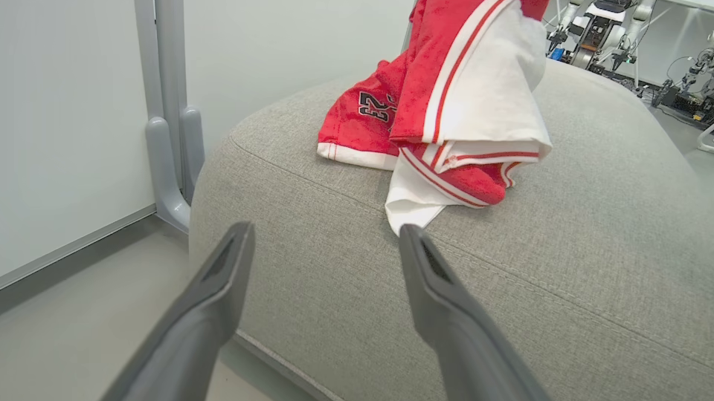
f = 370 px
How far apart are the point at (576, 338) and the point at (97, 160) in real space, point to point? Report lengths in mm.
594 mm
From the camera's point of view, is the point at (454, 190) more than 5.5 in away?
yes
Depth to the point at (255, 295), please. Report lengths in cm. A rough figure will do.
36 cm
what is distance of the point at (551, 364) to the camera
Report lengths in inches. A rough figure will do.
10 in
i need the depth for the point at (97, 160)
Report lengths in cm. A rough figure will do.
49 cm
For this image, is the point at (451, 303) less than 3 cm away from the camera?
no
